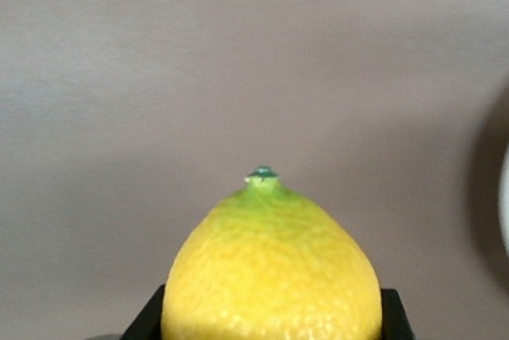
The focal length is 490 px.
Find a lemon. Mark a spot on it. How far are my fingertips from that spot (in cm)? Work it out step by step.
Where the fingertips would meet: at (277, 323), depth ≈ 16.4 cm
Lemon: at (272, 312), depth ≈ 10.7 cm
Forward = object depth - fingertip depth = 10.7 - 16.4 = -5.7 cm
Right of the fingertips ≈ 0.2 cm
Down from the fingertips ≈ -2.4 cm
Total distance = sqrt(forward^2 + right^2 + down^2) = sqrt((-5.7)^2 + 0.2^2 + (-2.4)^2) = 6.2 cm
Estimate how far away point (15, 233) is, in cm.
28.6
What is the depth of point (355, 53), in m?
0.279
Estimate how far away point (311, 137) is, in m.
0.285
